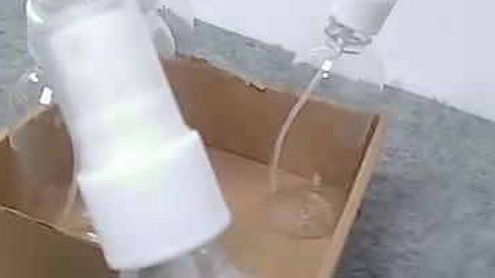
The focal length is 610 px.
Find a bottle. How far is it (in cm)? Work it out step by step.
Location: (338, 62)
Edges: (292, 65), (380, 89)
Apparent size = sqrt((380 - 292)^2 + (89 - 65)^2) = 91 px
True size: about 4.0 cm
Depth = focal length * true size / apparent size = 610 * 4.0 / 91 = 26.8 cm
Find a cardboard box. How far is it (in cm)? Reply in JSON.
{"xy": [48, 266], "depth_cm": 24.2}
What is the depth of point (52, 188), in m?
0.25
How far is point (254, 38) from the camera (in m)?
0.49
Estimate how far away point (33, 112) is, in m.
0.22
